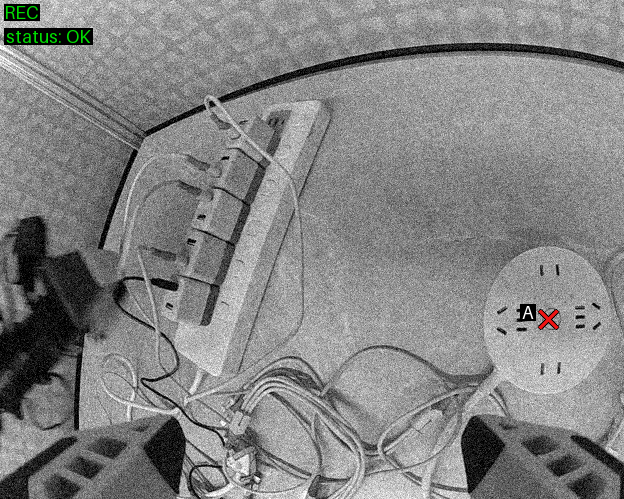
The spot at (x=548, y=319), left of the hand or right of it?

right

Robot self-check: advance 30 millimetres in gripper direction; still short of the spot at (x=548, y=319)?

Yes

